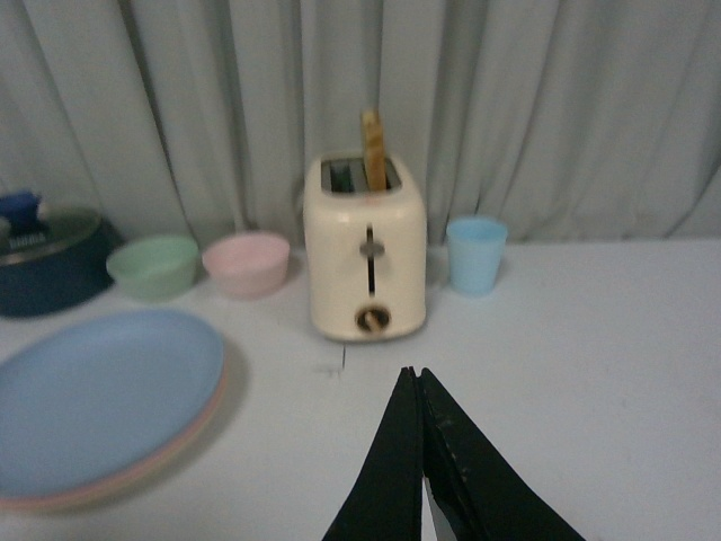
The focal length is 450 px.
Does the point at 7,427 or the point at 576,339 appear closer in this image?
the point at 7,427

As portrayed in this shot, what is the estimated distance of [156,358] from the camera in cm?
48.7

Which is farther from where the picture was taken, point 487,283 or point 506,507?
point 487,283

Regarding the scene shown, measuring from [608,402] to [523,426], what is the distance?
0.094 m

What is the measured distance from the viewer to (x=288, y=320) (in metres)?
0.557

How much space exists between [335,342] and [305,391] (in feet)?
0.271

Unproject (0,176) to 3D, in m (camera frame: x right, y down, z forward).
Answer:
(-0.510, -0.141, 0.628)

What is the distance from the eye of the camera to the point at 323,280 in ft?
1.540

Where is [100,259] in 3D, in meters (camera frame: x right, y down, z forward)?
(-0.359, -0.022, 0.615)

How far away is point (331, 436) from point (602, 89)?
541mm

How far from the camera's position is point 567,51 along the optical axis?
21.67 inches

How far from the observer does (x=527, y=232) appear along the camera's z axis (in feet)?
2.321

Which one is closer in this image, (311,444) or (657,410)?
(311,444)

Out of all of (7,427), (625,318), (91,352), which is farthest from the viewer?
(625,318)

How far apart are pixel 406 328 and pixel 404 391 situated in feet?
1.360

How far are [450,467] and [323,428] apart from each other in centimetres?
35.7

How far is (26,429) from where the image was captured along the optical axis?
411 millimetres

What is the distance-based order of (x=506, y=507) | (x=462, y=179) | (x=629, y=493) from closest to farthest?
(x=506, y=507)
(x=629, y=493)
(x=462, y=179)

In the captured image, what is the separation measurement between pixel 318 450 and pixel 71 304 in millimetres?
419

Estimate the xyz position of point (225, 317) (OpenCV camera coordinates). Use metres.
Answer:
(-0.172, 0.052, 0.570)

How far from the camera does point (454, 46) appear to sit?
55.4cm

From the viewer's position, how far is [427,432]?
8.4 centimetres

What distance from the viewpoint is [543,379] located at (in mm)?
460
